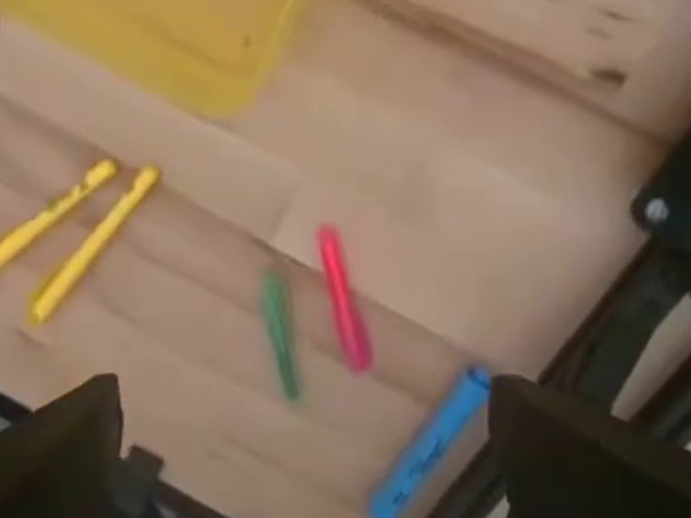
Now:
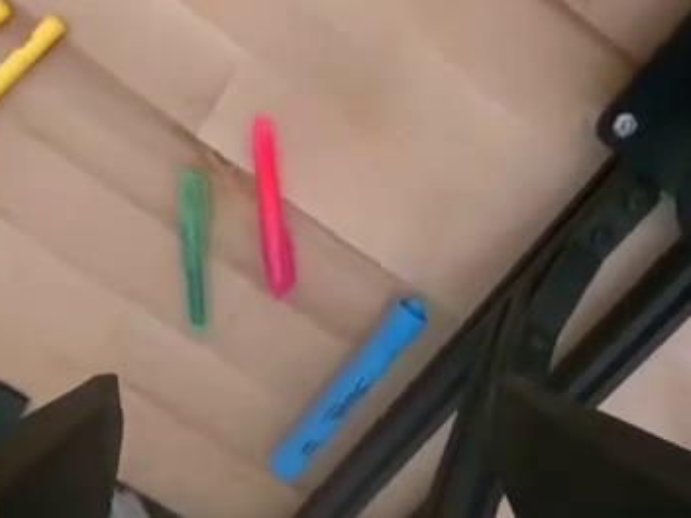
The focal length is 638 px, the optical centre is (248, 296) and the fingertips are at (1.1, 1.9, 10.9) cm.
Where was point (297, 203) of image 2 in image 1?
[364, 292]
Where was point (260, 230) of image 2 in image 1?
[335, 317]
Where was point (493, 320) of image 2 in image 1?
[555, 385]
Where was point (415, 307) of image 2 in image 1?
[480, 377]
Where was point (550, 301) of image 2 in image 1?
[608, 365]
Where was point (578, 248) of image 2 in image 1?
[627, 318]
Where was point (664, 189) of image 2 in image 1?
out of view
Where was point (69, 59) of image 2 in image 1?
[165, 197]
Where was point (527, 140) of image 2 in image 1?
[567, 222]
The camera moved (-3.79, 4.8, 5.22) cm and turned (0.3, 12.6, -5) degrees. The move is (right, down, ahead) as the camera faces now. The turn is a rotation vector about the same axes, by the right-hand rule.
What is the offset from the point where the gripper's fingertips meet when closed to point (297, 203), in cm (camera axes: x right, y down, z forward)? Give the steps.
In image 1: (364, 292)
Lens distortion: small
Without the rotation = (364, 292) rotated by (-0.3, -12.6, 5) degrees = (222, 299)
Shift in y = 299 - 203 = 96 px
Pixels from centre = 299 - 296 = 3 px
Depth = (focal length * move down - pixels from centre * move ahead) / shift = (638 * 4.8 - 3 * 5.22) / 96 = (3062.4 - 15.66) / 96 = 3046.74 / 96 = 31.7 cm
Right of the camera = (x - centre x) * depth / focal length = (297 - 248) * 31.7 / 638 = 2.4 cm
Down from the camera = (y - centre y) * depth / focal length = (203 - 296) * 31.7 / 638 = -4.6 cm
From the fingertips = (right, down, depth) - fingertips = (2.4, -4.6, 31.7) - (1.1, 1.9, 10.9) = (1.3, -6.5, 20.8) cm
Is that point where the fingertips would close? no
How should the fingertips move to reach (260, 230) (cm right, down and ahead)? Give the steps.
In image 1: (335, 317)
Lens distortion: small
Without the rotation = (335, 317) rotated by (-0.3, -12.6, 5) degrees = (192, 322)
Shift in y = 322 - 230 = 92 px
Pixels from centre = 322 - 296 = 26 px
Depth = (focal length * move down - pixels from centre * move ahead) / shift = (638 * 4.8 - 26 * 5.22) / 92 = (3062.4 - 135.72) / 92 = 2926.68 / 92 = 31.8 cm
Right of the camera = (x - centre x) * depth / focal length = (260 - 248) * 31.8 / 638 = 0.6 cm
Down from the camera = (y - centre y) * depth / focal length = (230 - 296) * 31.8 / 638 = -3.3 cm
From the fingertips = (right, down, depth) - fingertips = (0.6, -3.3, 31.8) - (1.1, 1.9, 10.9) = (-0.5, -5.2, 20.9) cm
Is that point where the fingertips would close? no
